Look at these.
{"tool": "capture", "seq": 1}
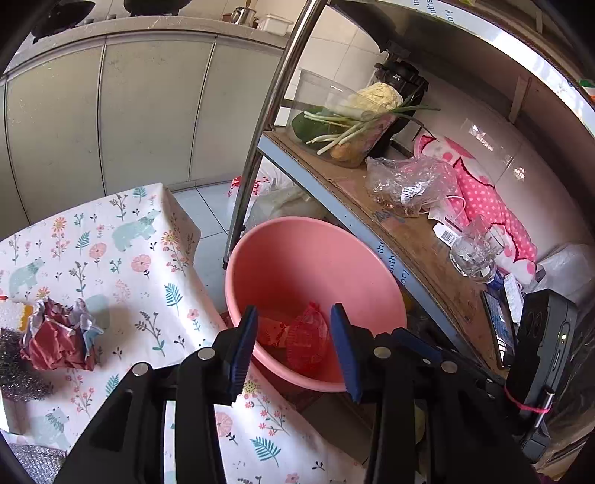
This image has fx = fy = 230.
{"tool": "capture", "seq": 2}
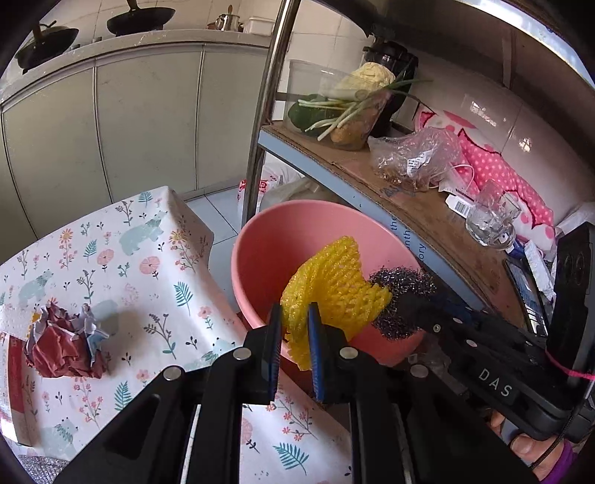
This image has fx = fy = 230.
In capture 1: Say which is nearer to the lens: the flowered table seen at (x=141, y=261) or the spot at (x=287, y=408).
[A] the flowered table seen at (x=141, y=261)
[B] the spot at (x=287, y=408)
B
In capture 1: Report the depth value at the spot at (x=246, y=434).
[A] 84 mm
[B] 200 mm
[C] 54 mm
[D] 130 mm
D
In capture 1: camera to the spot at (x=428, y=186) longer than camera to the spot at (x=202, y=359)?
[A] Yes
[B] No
A
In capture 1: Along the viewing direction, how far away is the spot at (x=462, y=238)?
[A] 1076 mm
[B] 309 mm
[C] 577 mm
B
